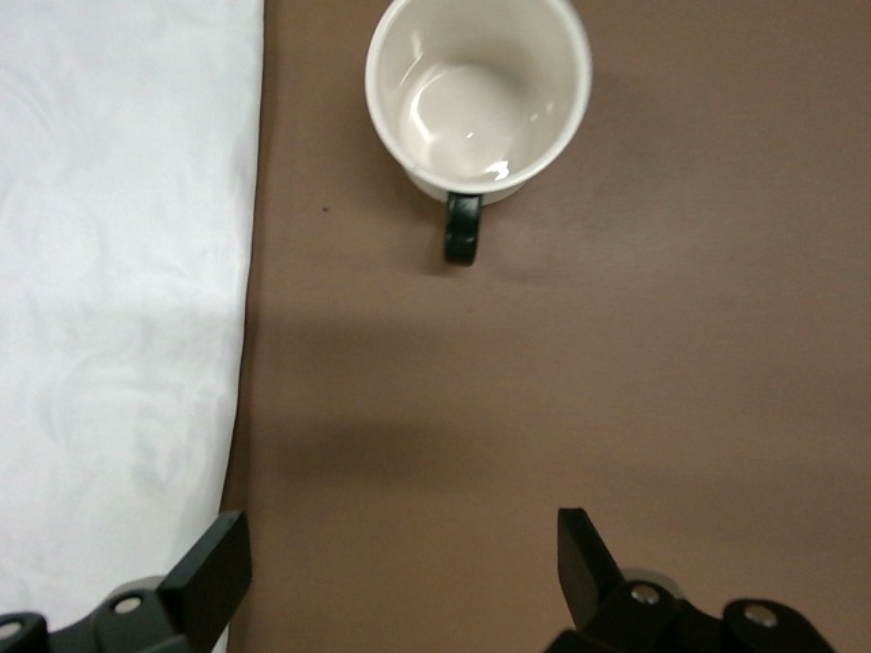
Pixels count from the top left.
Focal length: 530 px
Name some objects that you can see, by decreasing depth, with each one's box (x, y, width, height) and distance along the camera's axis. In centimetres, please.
- white cloth: [0, 0, 263, 630]; 30.9 cm
- white mug: [365, 0, 227, 264]; 30.0 cm

